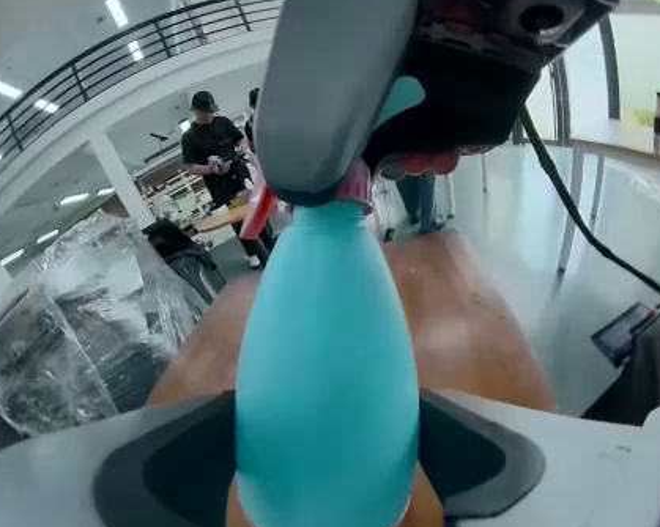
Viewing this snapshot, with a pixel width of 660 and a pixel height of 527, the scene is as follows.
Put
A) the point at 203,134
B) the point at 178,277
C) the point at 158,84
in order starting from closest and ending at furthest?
the point at 178,277 < the point at 203,134 < the point at 158,84

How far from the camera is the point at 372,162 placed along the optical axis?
10.1cm

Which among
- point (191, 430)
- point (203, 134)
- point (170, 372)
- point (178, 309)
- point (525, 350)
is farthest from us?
point (203, 134)

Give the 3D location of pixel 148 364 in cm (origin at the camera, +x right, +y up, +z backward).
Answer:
(-43.2, -23.6, -45.6)

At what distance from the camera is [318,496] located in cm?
5.1

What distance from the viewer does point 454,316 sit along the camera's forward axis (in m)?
0.296

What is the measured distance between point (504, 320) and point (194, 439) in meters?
0.340

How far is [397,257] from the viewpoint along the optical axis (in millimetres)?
459

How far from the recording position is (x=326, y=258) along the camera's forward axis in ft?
0.221

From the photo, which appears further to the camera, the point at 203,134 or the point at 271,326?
the point at 203,134

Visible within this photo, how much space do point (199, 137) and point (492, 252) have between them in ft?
7.753

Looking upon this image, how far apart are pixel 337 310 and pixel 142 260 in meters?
0.745

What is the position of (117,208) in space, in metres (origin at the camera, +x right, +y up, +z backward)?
(-4.204, 1.144, -3.747)

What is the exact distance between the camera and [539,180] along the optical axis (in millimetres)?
2055

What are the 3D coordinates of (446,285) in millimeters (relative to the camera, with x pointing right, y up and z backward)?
(183, -34, -351)

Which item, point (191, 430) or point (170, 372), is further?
point (170, 372)

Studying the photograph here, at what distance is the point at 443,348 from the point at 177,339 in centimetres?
64.4

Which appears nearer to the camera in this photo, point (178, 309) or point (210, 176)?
point (178, 309)

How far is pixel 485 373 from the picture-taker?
0.712 feet

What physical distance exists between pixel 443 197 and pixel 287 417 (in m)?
2.172

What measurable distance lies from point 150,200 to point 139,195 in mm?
326

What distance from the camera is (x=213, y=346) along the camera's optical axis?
1.325ft

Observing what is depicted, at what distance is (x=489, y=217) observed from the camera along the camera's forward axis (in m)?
1.793
